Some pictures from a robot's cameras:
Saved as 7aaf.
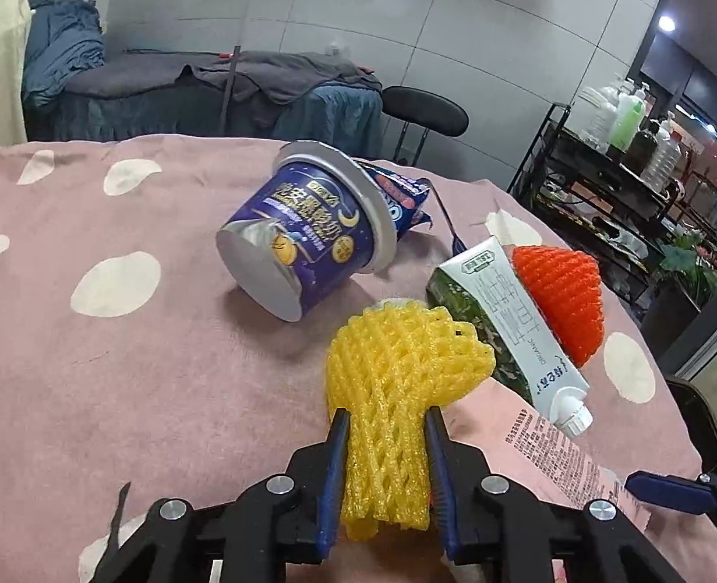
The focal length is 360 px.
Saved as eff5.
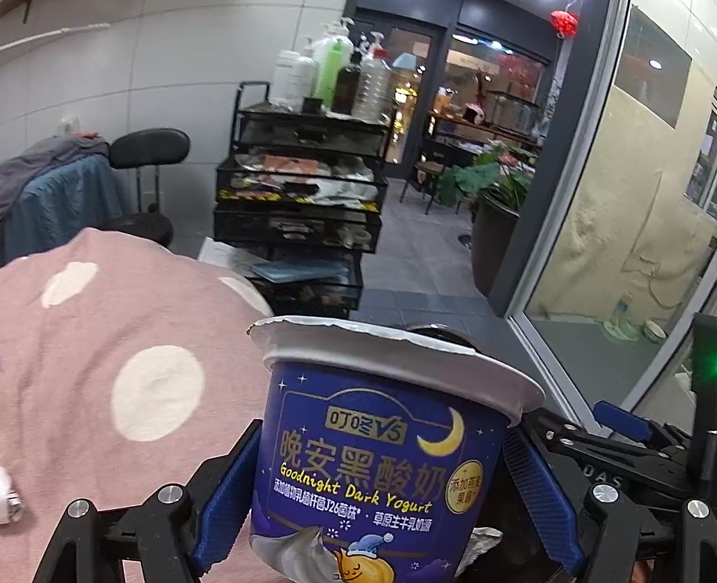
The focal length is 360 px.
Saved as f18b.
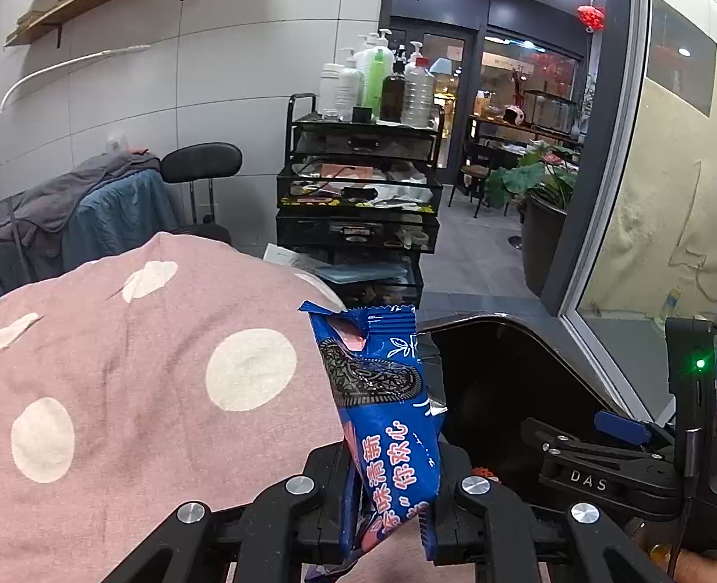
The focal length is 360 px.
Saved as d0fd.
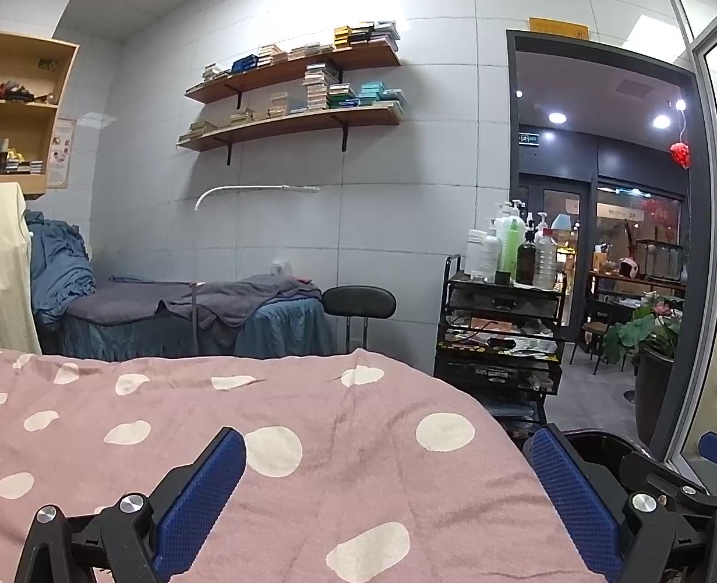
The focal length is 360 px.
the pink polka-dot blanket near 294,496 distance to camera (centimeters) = 30.4
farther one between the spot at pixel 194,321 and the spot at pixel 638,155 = spot at pixel 638,155
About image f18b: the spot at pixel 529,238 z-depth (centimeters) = 201.8
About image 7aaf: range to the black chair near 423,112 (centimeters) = 112.8
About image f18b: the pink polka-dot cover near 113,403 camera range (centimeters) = 21.9
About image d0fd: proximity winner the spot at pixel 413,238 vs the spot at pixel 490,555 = spot at pixel 490,555
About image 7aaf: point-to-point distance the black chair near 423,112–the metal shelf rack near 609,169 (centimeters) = 67.5
